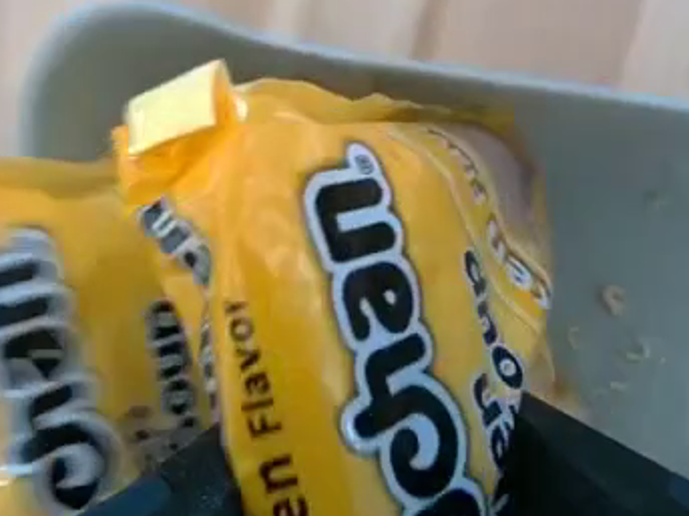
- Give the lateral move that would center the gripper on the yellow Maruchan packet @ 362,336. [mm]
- 6 mm to the left.
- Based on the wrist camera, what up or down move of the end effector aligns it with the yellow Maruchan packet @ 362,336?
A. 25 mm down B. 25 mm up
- B.
